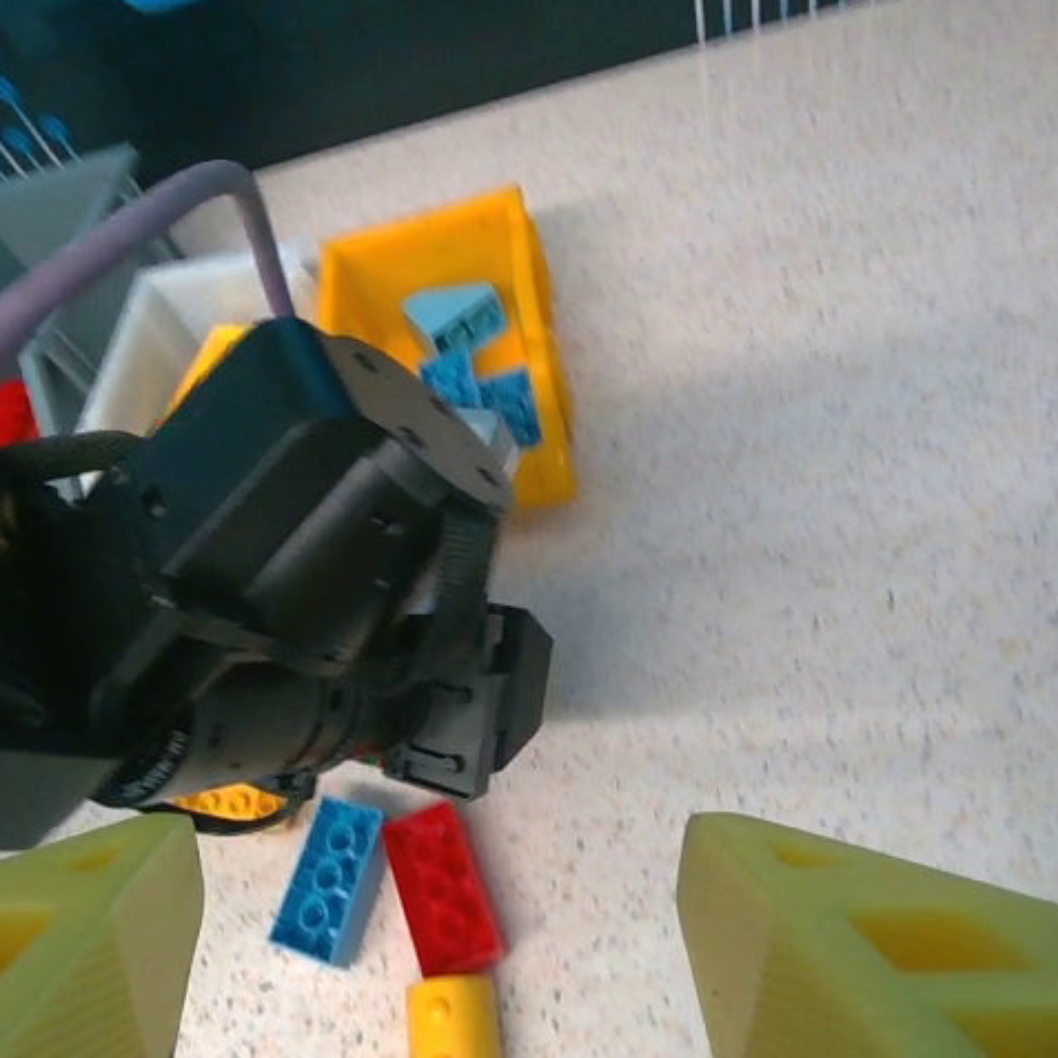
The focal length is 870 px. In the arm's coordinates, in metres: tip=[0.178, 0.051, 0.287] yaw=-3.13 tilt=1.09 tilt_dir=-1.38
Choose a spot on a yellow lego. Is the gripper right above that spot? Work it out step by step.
Yellow lego: at (453, 1023)
Going straight down, the gripper lands at: (678, 1042)
Error right in the picture ≈ -0.076 m
Error up in the picture ≈ 0.006 m
Picture right, in the arm's axes = (cos(yaw), sin(yaw)) = (cos(-3.13), sin(-3.13)) = (-1.000, -0.012)
Picture up, in the arm's axes = (-sin(yaw), cos(yaw)) = (0.012, -1.000)
Move = error right × picture right + error up × picture up = -0.076 × (-1.000, -0.012) + 0.006 × (0.012, -1.000) = (0.076, -0.005) m
Goal = tip + move = (0.178, 0.051) + (0.076, -0.005) = (0.254, 0.046) m
Distance to move = √(0.076² + (-0.005)²) = 0.076 m
Lined up (within 0.02 m)? 0.076 ≥ 0.02, so no
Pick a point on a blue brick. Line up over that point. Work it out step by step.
Blue brick: at (329, 897)
Going straight down, the gripper lands at: (678, 1042)
Error right in the picture ≈ -0.133 m
Error up in the picture ≈ 0.056 m
Picture right, in the arm's axes = (cos(yaw), sin(yaw)) = (cos(-3.13), sin(-3.13)) = (-1.000, -0.012)
Picture up, in the arm's axes = (-sin(yaw), cos(yaw)) = (0.012, -1.000)
Move = error right × picture right + error up × picture up = -0.133 × (-1.000, -0.012) + 0.056 × (0.012, -1.000) = (0.134, -0.054) m
Goal = tip + move = (0.178, 0.051) + (0.134, -0.054) = (0.312, -0.003) m
Distance to move = √(0.134² + (-0.054)²) = 0.144 m
Lined up before the move (within 0.02 m)? 0.144 ≥ 0.02, so no
